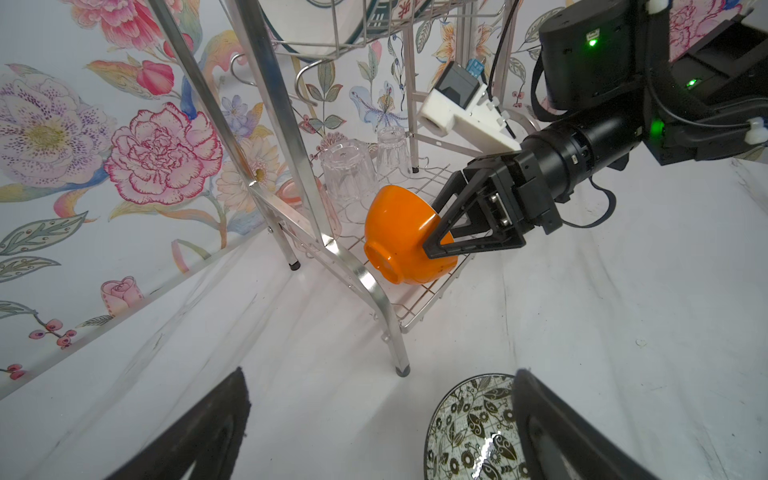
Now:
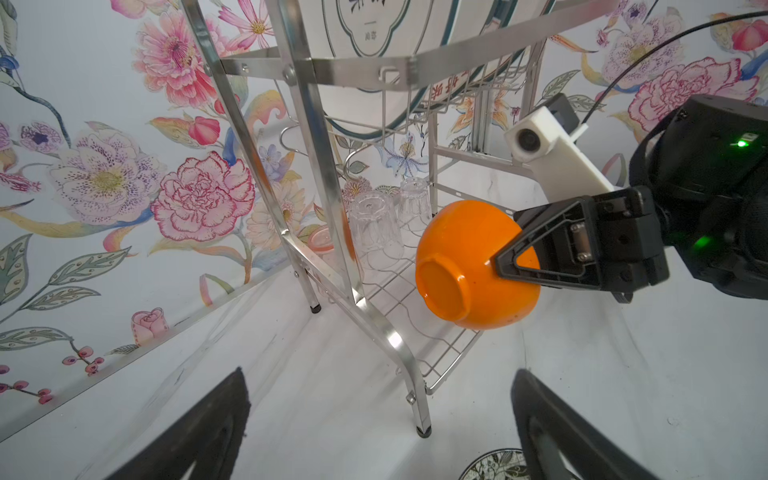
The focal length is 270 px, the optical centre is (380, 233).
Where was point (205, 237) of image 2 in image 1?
[172, 200]
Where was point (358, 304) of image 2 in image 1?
[330, 245]
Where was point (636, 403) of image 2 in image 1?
[608, 330]
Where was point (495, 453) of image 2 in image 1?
[473, 379]
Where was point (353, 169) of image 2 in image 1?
[329, 124]
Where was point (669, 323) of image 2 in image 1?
[642, 256]
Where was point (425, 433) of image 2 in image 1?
[404, 372]
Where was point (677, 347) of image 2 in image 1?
[649, 277]
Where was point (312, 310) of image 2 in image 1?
[291, 267]
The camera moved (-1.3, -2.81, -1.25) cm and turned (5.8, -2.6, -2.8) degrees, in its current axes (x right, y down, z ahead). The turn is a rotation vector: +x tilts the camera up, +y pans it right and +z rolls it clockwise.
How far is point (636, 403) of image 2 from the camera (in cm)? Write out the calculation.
Match in image 1: (608, 330)
Lens distortion: small, but non-square pixels can throw off triangulation
Estimated depth ≈ 28.6 cm
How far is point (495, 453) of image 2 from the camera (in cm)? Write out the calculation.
Match in image 1: (473, 379)
Lens distortion: small, but non-square pixels can throw off triangulation
Estimated depth ≈ 20.5 cm
